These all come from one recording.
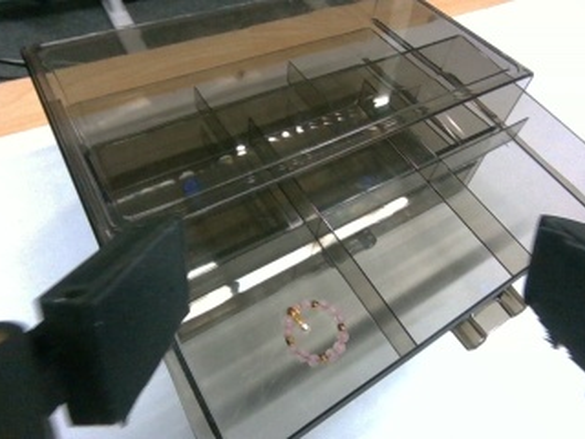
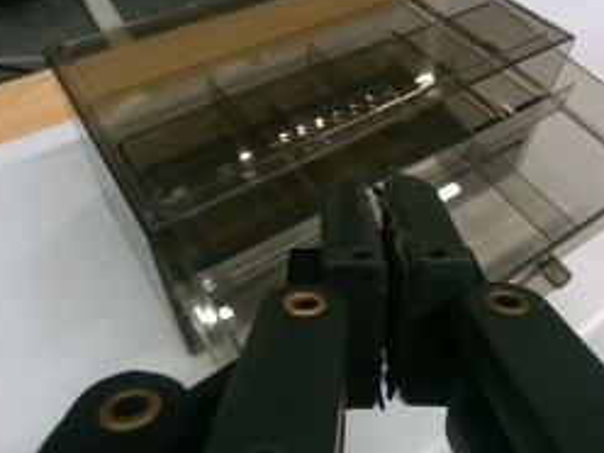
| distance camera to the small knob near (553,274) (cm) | 20.0 |
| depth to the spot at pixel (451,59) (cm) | 31.9 |
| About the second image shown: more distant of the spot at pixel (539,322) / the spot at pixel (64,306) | spot at pixel (64,306) |
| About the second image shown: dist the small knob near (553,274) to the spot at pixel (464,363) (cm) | 14.6 |
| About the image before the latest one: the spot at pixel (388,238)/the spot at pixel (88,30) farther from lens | spot at pixel (88,30) |
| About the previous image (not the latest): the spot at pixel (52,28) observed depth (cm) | 148.5 |
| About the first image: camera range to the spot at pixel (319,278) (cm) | 24.7 |
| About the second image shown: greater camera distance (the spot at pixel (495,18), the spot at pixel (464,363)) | spot at pixel (495,18) |
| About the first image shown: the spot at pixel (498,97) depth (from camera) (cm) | 21.9 |
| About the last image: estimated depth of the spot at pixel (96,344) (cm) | 27.5 |
